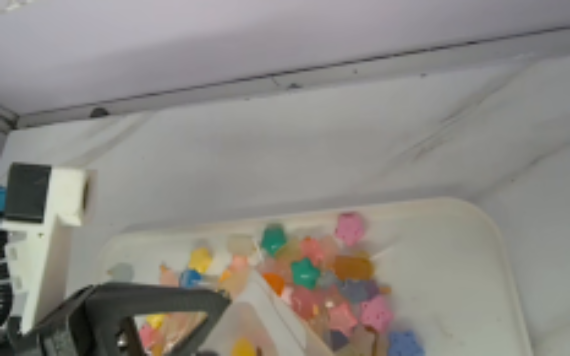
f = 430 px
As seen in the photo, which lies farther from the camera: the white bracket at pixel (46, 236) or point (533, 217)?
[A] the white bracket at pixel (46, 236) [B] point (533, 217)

B

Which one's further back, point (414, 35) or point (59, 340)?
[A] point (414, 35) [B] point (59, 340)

A

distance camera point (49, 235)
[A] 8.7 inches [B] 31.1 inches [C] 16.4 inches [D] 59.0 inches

A

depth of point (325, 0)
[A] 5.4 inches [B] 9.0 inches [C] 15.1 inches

C

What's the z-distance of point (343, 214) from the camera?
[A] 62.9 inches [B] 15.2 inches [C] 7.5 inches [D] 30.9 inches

B

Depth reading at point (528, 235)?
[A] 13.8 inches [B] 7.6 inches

A

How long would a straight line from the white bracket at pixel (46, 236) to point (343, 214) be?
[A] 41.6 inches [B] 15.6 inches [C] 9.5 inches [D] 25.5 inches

C

